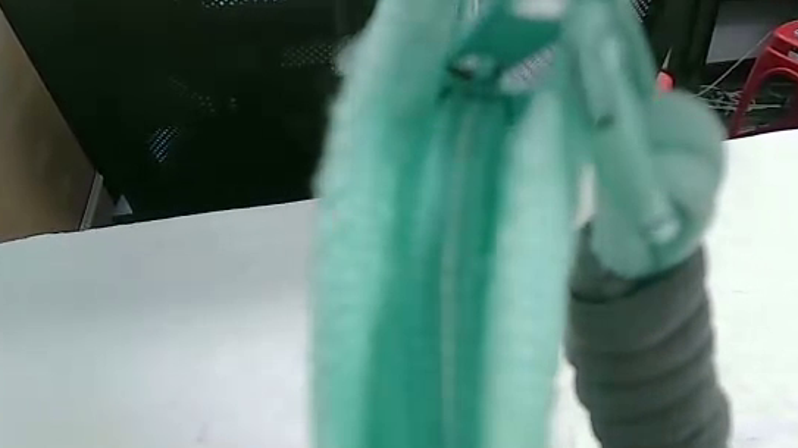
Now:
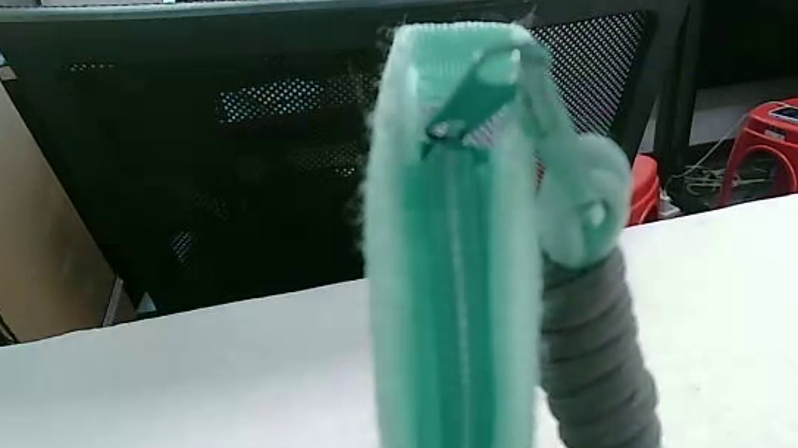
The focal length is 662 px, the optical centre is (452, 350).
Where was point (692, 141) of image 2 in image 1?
[710, 58]
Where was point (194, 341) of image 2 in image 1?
[172, 255]
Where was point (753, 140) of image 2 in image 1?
[774, 61]
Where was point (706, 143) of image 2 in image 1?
[724, 61]
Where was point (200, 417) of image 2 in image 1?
[177, 341]
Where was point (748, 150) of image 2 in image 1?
[768, 72]
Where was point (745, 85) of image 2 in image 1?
[772, 0]
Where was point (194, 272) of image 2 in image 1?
[174, 176]
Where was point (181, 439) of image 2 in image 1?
[156, 364]
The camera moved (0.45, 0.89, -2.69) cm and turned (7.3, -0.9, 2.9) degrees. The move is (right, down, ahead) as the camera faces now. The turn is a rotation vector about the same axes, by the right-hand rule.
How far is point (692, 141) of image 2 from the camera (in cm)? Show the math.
Match in image 1: (710, 58)
Lens distortion: small
Without the rotation = (710, 58) rotated by (-7.3, 0.9, -2.9) degrees = (697, 140)
Disparity in x = 697 - 692 = 5 px, too small to triangulate
Depth ≈ 191.5 cm
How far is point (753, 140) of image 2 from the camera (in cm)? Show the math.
Match in image 1: (774, 61)
Lens distortion: small
Without the rotation = (774, 61) rotated by (-7.3, 0.9, -2.9) degrees = (759, 140)
Disparity in x = 759 - 753 = 6 px, too small to triangulate
Depth ≈ 150.2 cm
